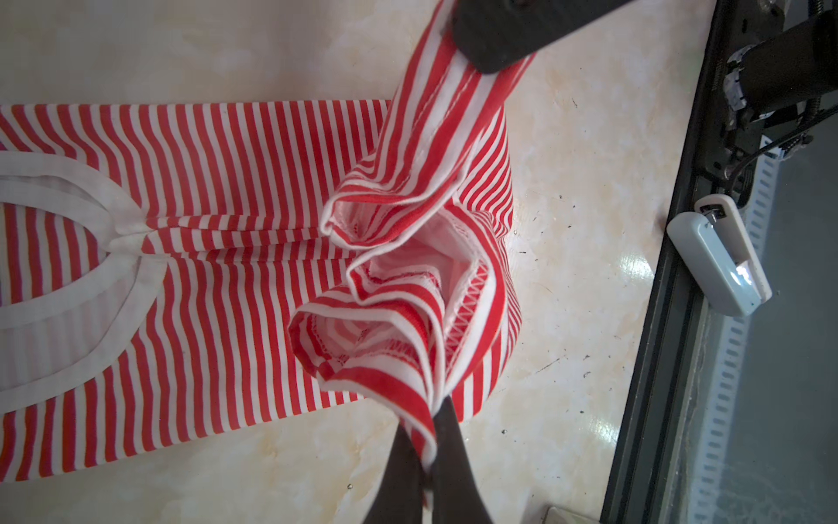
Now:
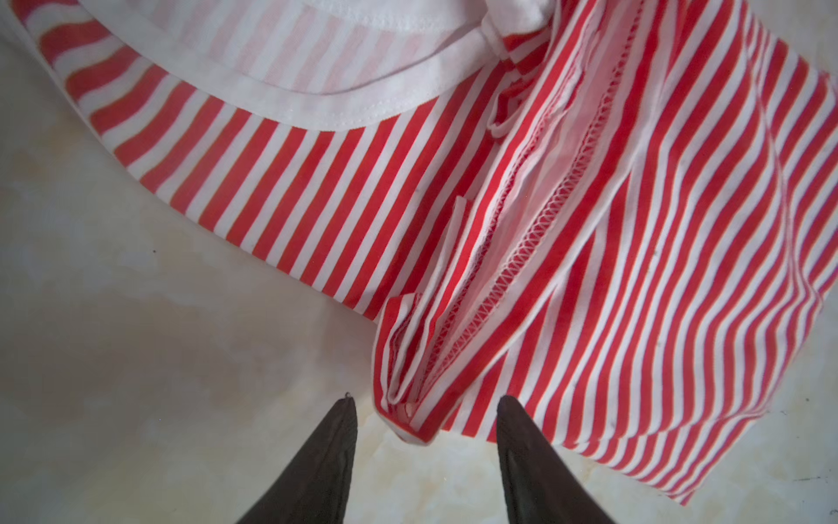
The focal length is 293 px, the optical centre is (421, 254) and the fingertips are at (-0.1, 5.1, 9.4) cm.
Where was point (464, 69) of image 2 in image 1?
[160, 273]
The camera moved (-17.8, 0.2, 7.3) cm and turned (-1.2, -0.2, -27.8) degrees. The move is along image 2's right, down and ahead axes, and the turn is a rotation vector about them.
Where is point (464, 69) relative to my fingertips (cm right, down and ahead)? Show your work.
Match in image 1: (160, 273)
Lens distortion: small
Corrected for the turn = (160, 273) rotated by (1.2, 0.2, 27.8) degrees = (184, 143)
Parallax in x = 184 - 464 = -280 px
Pixels from centre = 184 - 421 = -237 px
Depth = (focal length * move right - pixels from centre * move ahead) / parallax = (293 * (-17.8) - (-237) * 7.3) / (-280) = (-5215.4 - (-1730.1)) / (-280) = -3485.3 / (-280) = 12.4 cm
Right of the camera ~ 1.9 cm
Down from the camera ~ -7.3 cm
From the fingertips = (right, down, depth) - fingertips = (1.9, -7.3, 12.4) - (-0.1, 5.1, 9.4) = (2.0, -12.4, 3.0) cm
Between the fingers? no
